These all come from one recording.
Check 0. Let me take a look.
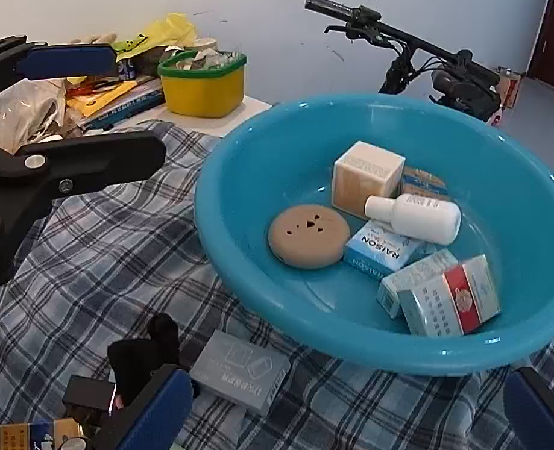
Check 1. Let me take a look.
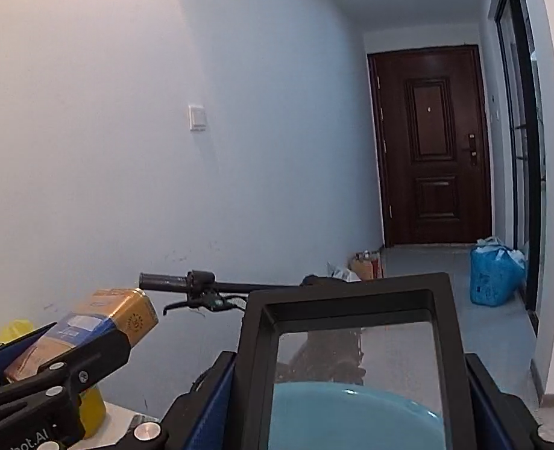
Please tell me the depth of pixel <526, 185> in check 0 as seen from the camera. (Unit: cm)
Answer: That's 31.7cm.
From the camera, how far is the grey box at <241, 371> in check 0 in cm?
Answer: Roughly 25.4cm.
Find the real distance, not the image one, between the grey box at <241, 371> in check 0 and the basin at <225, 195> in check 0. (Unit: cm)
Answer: The distance is about 13.9cm.
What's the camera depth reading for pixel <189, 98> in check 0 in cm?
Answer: It's roughly 56.1cm from the lens.
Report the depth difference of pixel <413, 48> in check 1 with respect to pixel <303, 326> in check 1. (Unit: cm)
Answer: 336.5cm farther.
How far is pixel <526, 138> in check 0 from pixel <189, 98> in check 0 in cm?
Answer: Around 236.0cm.
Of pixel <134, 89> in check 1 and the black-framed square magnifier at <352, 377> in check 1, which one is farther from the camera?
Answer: My answer is pixel <134, 89> in check 1.
